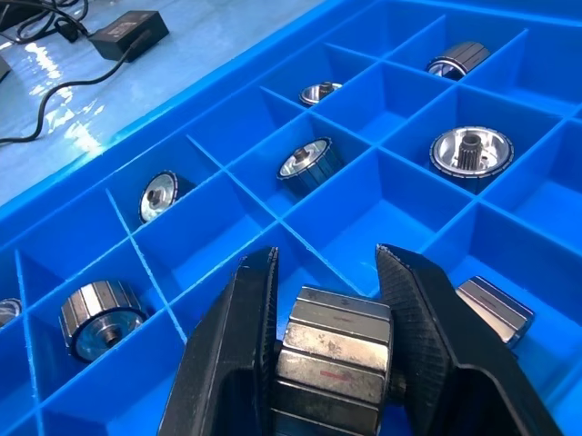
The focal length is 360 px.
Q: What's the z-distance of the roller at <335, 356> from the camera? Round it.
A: 7 cm
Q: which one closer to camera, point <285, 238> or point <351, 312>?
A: point <351, 312>
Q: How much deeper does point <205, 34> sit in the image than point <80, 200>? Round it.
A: 23 cm
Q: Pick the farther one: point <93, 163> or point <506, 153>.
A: point <93, 163>
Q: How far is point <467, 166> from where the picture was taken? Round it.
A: 16 cm
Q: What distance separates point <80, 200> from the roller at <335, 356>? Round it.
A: 17 cm
